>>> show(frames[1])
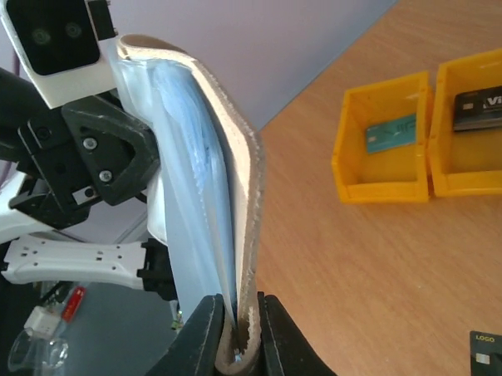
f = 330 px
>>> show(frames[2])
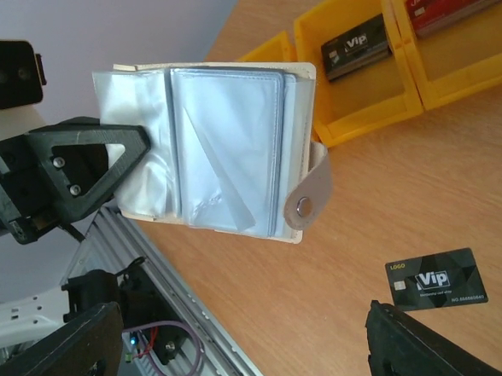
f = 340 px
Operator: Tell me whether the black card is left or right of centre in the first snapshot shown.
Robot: right
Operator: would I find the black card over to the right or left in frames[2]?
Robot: right
